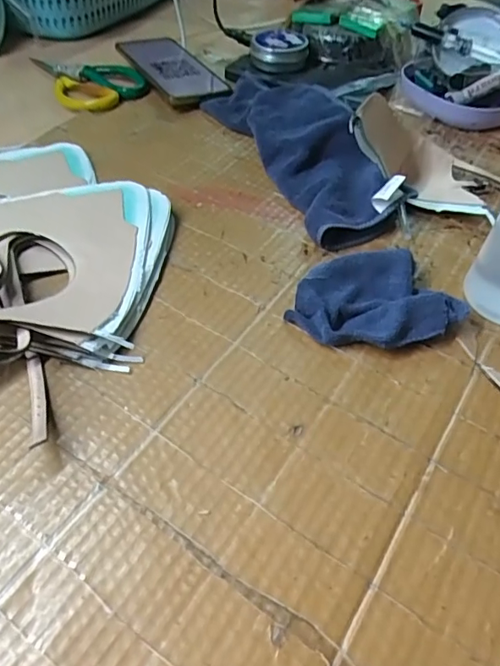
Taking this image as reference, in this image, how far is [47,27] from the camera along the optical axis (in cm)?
69.9

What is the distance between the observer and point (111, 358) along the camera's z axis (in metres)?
0.341

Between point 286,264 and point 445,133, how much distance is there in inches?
10.74

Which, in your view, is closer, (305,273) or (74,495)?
(74,495)

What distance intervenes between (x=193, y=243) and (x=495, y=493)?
0.936ft

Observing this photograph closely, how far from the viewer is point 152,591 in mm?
248

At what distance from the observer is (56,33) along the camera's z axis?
2.319ft

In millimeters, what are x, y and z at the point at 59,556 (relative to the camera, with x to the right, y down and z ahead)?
(-98, 115, 260)

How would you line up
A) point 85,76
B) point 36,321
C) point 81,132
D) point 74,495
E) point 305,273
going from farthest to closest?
point 85,76
point 81,132
point 305,273
point 36,321
point 74,495

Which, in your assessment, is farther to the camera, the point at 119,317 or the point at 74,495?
the point at 119,317

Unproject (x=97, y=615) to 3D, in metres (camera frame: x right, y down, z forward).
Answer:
(-0.073, 0.135, 0.241)

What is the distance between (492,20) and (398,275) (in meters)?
0.378

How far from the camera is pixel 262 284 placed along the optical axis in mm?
392

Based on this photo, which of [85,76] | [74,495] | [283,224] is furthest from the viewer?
[85,76]

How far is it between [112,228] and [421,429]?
275 mm

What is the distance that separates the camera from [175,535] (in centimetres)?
26.7

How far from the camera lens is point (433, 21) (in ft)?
2.479

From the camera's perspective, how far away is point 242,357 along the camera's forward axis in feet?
1.143

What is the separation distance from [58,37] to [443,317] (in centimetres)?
66.0

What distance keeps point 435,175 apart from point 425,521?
13.13 inches

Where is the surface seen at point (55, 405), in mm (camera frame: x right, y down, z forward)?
(-122, 46, 322)

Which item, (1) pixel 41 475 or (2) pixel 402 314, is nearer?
(1) pixel 41 475

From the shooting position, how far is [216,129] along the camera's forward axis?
0.552 metres
